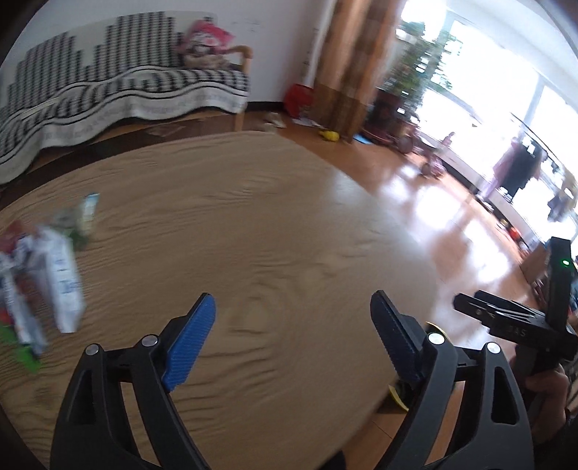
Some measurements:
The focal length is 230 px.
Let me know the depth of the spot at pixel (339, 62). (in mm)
About 1548 mm.
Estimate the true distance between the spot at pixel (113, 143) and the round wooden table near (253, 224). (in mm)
About 1470 mm.
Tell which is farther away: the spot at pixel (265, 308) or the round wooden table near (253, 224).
The round wooden table near (253, 224).
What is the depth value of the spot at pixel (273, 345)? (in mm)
About 185 mm.
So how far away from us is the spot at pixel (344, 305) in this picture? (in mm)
About 233 mm.
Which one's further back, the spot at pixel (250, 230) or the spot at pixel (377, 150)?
The spot at pixel (377, 150).
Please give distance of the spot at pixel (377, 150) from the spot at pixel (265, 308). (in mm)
About 2223 mm.
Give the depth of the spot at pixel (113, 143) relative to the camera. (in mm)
About 1050 mm.
